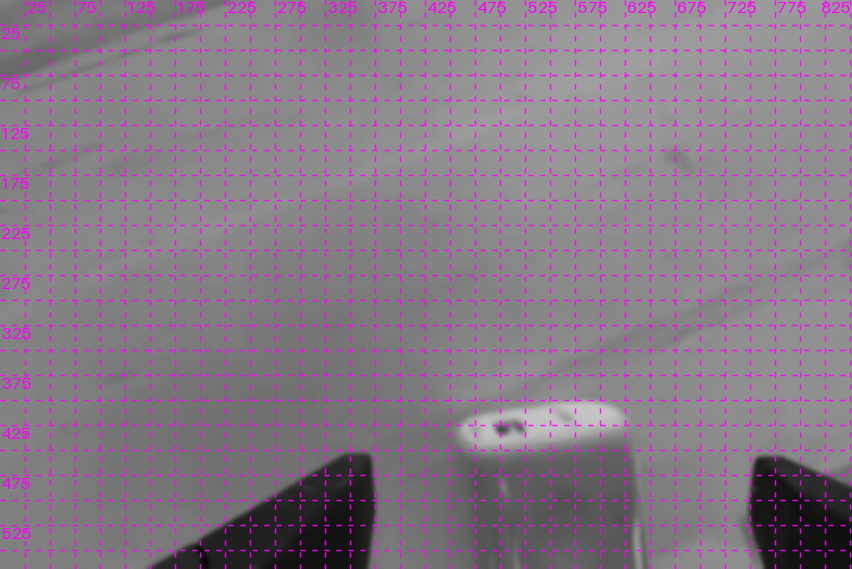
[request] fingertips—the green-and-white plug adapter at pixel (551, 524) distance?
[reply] 0.2 inches
